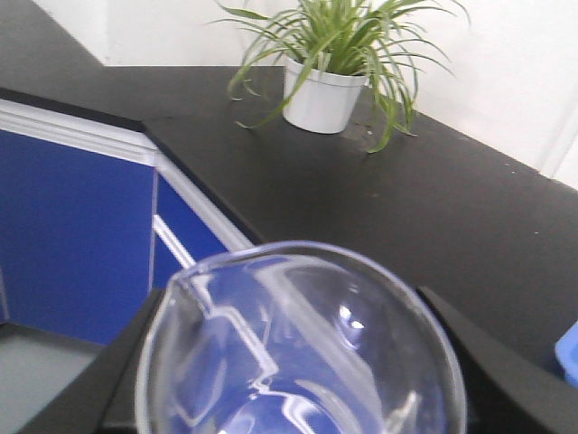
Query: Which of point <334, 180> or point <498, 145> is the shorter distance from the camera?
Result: Point <334, 180>
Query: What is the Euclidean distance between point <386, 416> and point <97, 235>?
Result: About 100.1 cm
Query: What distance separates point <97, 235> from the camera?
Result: About 99.7 cm
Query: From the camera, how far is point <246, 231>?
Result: About 62.1 cm
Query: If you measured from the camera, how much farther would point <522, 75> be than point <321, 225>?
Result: About 36.1 cm
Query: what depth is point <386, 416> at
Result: About 10.0 cm
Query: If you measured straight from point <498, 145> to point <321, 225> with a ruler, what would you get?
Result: About 65.0 cm
